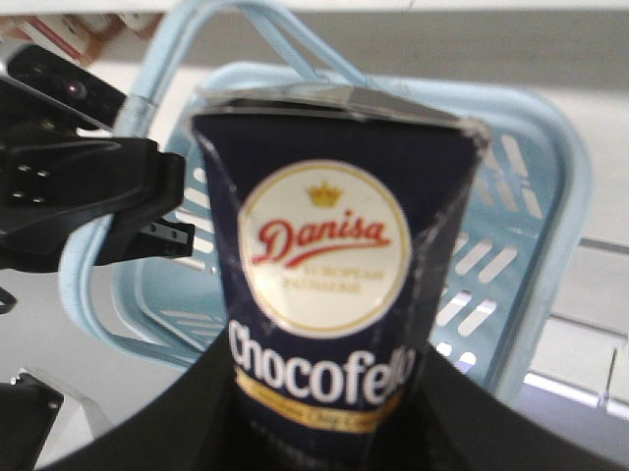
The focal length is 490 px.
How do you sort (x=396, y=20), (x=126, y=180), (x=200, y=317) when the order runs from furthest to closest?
(x=396, y=20), (x=200, y=317), (x=126, y=180)

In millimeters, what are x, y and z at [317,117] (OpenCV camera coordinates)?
(1, -15, 68)

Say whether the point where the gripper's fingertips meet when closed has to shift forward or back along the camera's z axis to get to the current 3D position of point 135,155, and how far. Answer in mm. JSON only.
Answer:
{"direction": "forward", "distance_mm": 61}

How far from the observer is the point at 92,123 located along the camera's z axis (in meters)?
0.253

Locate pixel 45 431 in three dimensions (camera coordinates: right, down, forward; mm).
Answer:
(-262, 203, 481)

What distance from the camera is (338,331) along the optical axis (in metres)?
0.069

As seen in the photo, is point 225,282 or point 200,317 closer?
point 225,282

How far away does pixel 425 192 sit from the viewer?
0.067 metres

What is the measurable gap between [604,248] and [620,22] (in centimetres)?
22.4

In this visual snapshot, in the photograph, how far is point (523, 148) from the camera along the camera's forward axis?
25.3cm

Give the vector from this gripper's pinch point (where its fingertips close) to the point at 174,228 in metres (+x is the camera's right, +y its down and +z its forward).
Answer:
(-0.081, -0.028, 0.163)

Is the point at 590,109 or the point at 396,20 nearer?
the point at 590,109

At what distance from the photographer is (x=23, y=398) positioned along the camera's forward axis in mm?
466

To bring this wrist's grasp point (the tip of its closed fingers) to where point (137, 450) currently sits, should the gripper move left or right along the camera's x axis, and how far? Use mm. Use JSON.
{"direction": "left", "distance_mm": 22}

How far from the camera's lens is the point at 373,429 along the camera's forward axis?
2.97 inches

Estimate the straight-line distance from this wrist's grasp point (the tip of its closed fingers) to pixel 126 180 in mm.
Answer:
105

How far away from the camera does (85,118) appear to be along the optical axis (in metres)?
0.251

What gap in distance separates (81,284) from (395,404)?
166 mm

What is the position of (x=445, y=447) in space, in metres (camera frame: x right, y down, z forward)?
(0.017, 0.029, 0.063)

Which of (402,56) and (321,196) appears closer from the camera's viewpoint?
(321,196)

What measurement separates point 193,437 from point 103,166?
0.147 meters

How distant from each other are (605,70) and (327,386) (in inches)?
18.99

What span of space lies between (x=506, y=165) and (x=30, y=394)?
469mm

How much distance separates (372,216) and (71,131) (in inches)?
8.65

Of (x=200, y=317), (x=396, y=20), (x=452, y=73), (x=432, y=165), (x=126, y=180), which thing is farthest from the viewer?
(x=396, y=20)

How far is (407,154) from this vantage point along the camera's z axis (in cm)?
6.6

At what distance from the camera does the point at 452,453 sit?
0.061 meters
